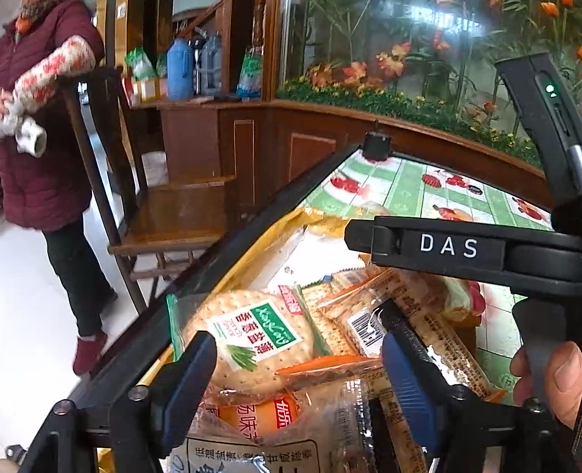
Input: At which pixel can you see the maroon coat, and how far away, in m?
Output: (60,174), 0.600 meters
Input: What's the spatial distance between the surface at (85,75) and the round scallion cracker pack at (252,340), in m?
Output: 0.743 meters.
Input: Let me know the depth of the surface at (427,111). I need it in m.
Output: 1.107 meters.
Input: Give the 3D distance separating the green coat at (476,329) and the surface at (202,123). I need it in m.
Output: I can't see the green coat here.
